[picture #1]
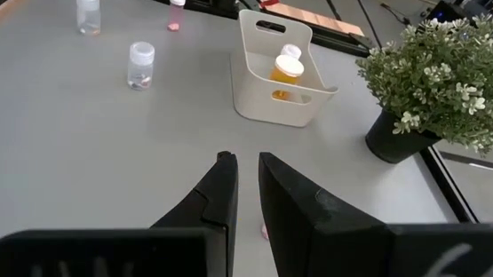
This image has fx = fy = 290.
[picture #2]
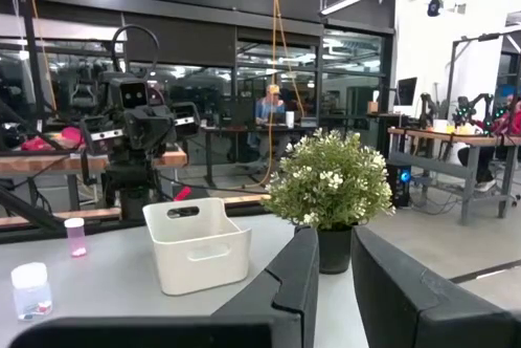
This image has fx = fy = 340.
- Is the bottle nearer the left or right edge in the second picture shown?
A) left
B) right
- A) left
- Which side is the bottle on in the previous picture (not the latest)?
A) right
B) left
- B) left
